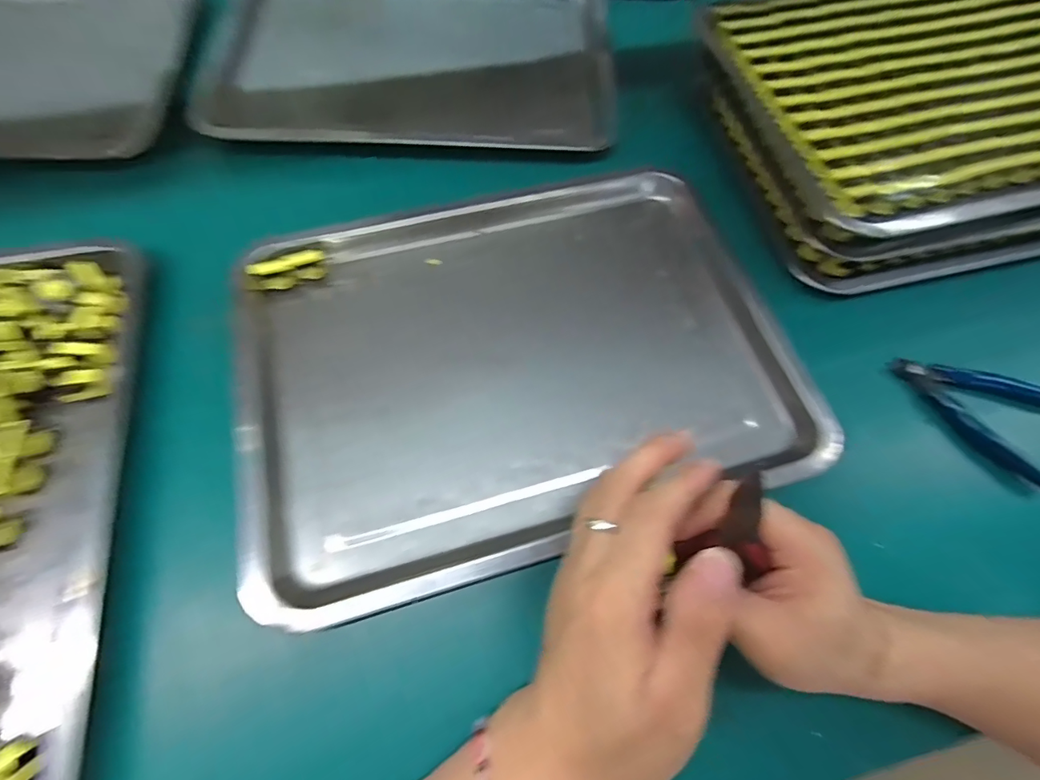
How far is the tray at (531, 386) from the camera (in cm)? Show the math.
Edges: (238, 602), (836, 416)
Physical size ≈ 47.6 cm
Apparent size = √((836 - 238)² + (602 - 416)²) = 626 px
Focal length ≈ 450 px
Depth = focal length · physical size / apparent size = 450 · 47.6 / 626 = 34.2 cm
